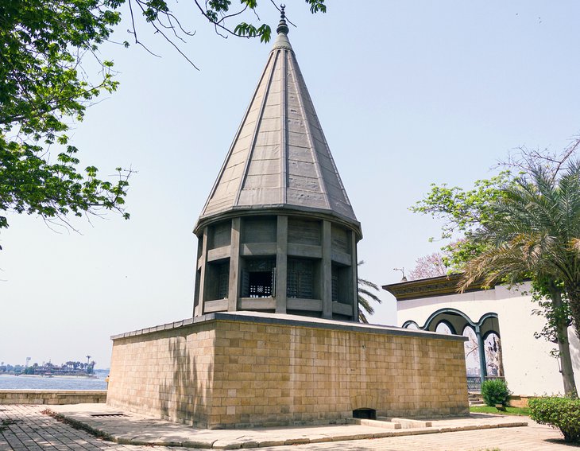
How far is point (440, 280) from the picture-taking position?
27.4 metres

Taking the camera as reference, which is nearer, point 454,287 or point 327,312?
point 327,312

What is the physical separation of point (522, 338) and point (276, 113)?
1613cm

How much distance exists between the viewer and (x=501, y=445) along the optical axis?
34.9ft

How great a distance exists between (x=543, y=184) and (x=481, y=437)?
328 inches

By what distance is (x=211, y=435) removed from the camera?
10.7 m

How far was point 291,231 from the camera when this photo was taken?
17.7 m

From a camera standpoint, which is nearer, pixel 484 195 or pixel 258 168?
pixel 258 168

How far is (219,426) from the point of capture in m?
11.9

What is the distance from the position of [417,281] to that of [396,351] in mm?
12977

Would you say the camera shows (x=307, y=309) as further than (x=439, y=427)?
Yes

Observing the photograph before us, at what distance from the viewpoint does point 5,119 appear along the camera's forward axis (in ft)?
43.5

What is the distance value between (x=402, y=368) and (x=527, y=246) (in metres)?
5.98

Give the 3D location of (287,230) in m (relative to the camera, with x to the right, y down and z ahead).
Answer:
(-0.11, 0.18, 17.47)

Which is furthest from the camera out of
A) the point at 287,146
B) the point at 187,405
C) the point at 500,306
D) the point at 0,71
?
the point at 500,306

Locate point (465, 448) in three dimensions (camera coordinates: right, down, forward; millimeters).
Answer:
(3817, 4847, 9977)

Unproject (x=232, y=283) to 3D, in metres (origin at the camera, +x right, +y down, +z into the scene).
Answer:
(-2.15, 2.17, 17.09)

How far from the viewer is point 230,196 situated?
61.3 ft

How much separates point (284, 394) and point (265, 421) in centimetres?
92

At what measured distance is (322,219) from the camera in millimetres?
18062

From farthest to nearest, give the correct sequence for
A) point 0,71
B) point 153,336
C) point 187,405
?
point 153,336 > point 187,405 > point 0,71

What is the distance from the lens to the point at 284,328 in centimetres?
1374

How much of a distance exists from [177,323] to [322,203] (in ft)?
24.3
